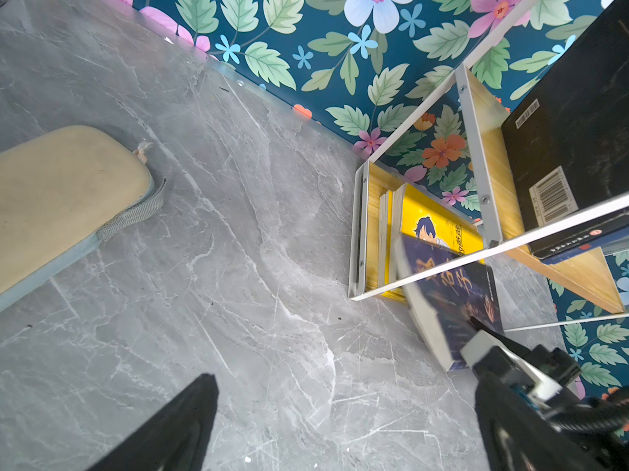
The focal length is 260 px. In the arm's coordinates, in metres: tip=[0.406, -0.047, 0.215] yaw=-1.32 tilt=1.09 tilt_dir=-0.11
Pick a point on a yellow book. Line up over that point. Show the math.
Yellow book: pixel (431, 220)
Going straight down, the gripper lands at: (219, 395)
Gap right in the picture ≈ 0.231 m
Gap up in the picture ≈ 0.211 m
Picture right, in the arm's axes = (cos(yaw), sin(yaw)) = (cos(-1.32), sin(-1.32)) = (0.248, -0.969)
Picture up, in the arm's axes = (-sin(yaw), cos(yaw)) = (0.969, 0.248)
Move = gap right · picture right + gap up · picture up = 0.231 · (0.248, -0.969) + 0.211 · (0.969, 0.248) = (0.262, -0.172) m
Target = tip + move = (0.406, -0.047) + (0.262, -0.172) = (0.668, -0.219) m
Length of the move = √(0.262² + (-0.172)²) = 0.313 m
Lined up already (within 0.02 m)? 0.313 ≥ 0.02, so no
